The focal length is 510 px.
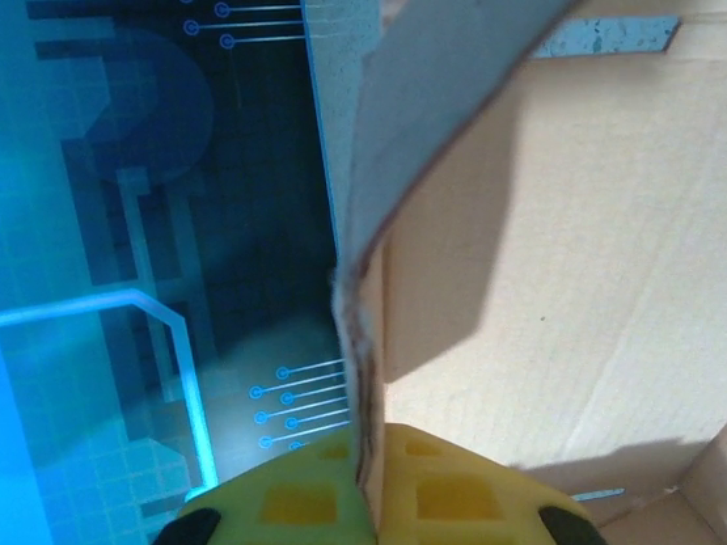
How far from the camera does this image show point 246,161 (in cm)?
64.7

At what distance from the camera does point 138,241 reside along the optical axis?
24.63 inches

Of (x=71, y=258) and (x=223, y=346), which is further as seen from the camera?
(x=223, y=346)

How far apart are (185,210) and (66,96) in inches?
7.14

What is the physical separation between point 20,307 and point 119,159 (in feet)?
0.68

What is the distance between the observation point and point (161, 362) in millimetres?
653

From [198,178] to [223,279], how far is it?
13.0 centimetres

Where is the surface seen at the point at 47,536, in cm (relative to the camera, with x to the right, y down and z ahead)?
(-39.4, 32.9, 64.5)

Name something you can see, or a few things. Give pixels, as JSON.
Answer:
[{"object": "box", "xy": [578, 232]}]

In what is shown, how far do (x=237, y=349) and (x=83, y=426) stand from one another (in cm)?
20.7

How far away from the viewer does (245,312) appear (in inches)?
26.52

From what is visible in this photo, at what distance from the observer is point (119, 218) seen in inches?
24.27

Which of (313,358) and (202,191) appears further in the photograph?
(313,358)

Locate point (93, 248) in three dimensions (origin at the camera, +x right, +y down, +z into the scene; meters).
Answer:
(-0.323, -0.029, 0.613)

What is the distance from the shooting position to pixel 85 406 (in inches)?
25.06

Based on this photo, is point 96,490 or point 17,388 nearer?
point 17,388

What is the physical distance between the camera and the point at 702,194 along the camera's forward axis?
103 mm

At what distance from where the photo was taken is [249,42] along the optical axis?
62.9 centimetres
